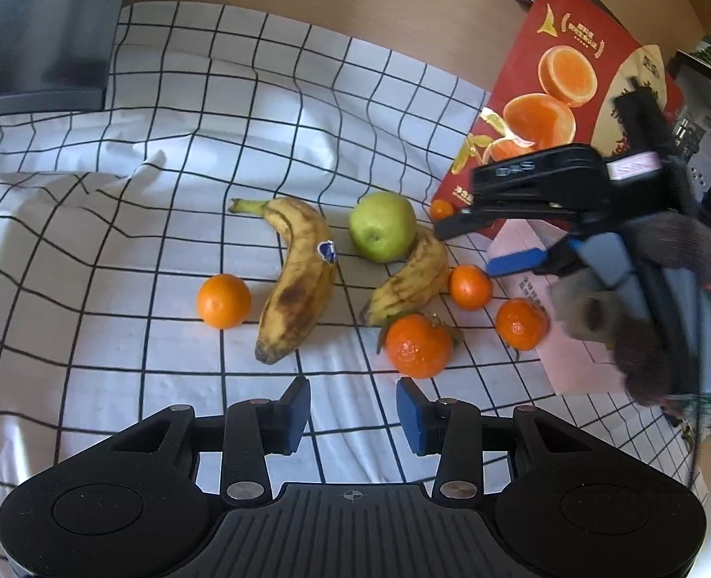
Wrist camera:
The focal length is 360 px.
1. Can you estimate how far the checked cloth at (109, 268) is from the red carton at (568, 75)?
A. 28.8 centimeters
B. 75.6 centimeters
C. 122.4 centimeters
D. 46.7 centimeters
D
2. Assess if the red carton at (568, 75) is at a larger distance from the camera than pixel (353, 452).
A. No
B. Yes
B
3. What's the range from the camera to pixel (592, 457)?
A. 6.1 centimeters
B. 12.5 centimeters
A
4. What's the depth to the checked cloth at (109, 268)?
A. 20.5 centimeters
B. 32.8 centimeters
A
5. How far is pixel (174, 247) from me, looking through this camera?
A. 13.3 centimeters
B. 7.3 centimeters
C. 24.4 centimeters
C
